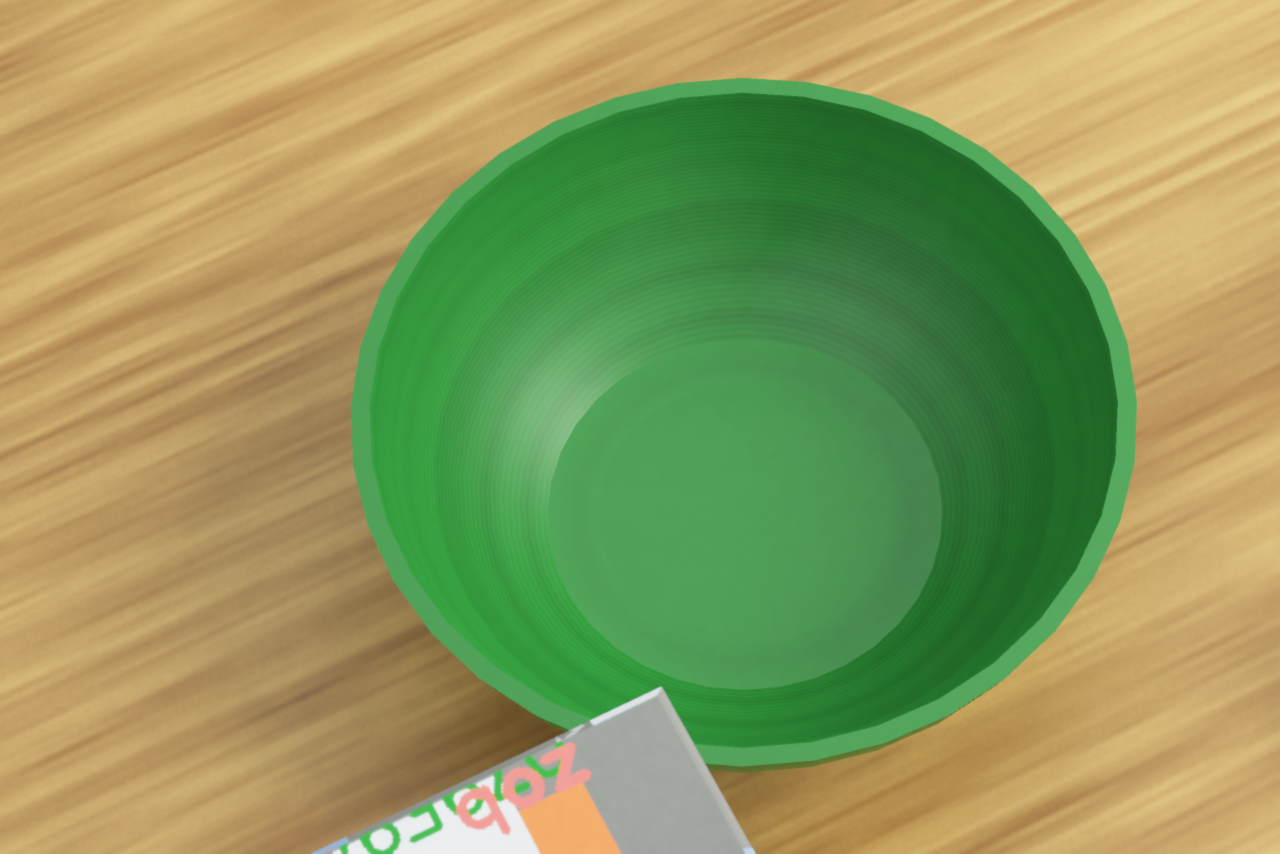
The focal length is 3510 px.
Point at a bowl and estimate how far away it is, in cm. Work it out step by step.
Position in the image: (745, 419)
Edges: (369, 321), (1120, 519)
Span in pixels = sqrt((1120 - 369)^2 + (519 - 321)^2) = 777 px
Real span: about 12.4 cm
Distance from the camera = focal length * real span / span in pixels = 3510 * 12.4 / 777 = 56.0 cm
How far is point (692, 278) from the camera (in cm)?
60.0
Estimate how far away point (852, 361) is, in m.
0.599
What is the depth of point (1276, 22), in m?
0.636
